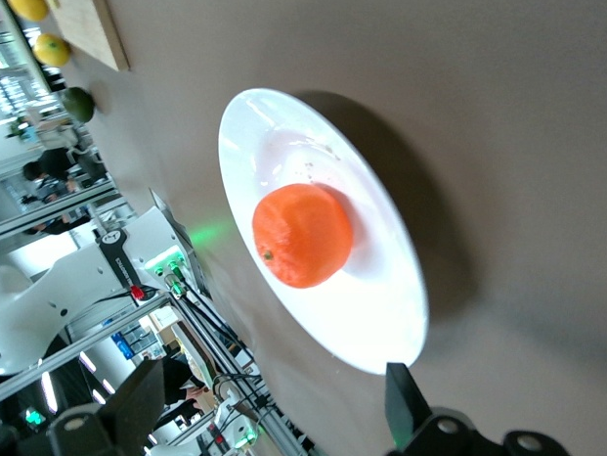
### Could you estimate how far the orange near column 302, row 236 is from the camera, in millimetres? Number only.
238

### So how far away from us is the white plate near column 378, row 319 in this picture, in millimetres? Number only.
257

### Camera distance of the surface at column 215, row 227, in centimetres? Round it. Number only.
56

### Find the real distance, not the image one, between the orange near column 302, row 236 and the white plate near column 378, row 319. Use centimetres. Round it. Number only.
8

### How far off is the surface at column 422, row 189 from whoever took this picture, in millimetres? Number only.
203

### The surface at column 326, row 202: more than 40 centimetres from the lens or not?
No.

